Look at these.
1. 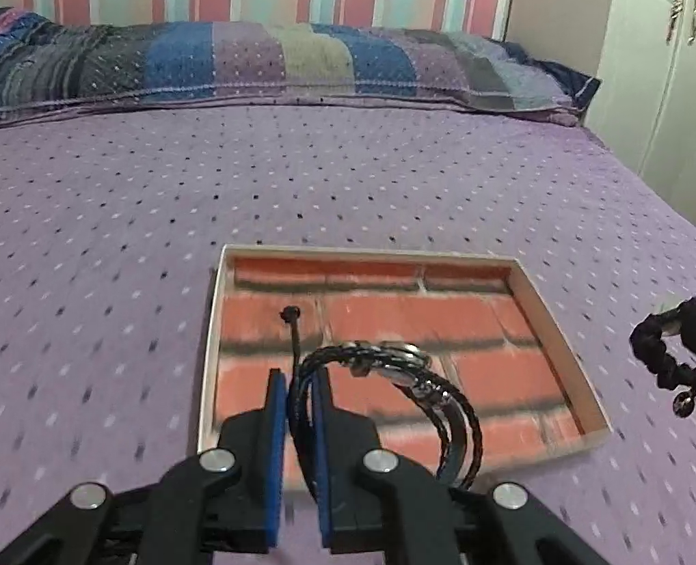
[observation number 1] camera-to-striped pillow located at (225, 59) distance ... 32.6 in.
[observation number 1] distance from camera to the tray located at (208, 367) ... 11.5 in.
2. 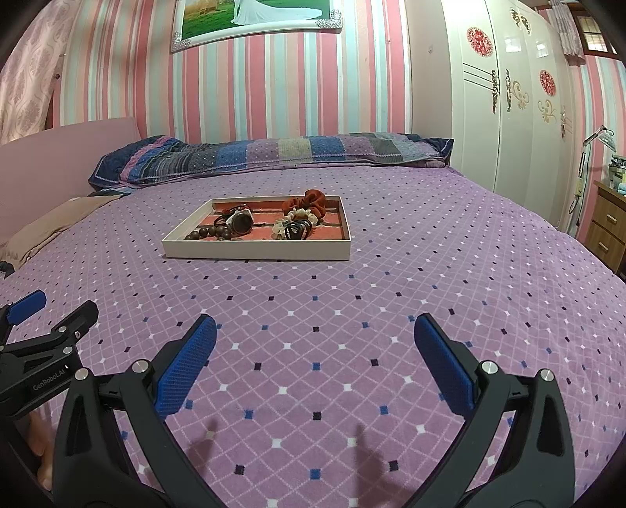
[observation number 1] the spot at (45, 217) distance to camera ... 18.1 in.
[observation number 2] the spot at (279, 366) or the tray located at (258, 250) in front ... The spot at (279, 366).
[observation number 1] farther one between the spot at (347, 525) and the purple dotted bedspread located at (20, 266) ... The purple dotted bedspread located at (20, 266).
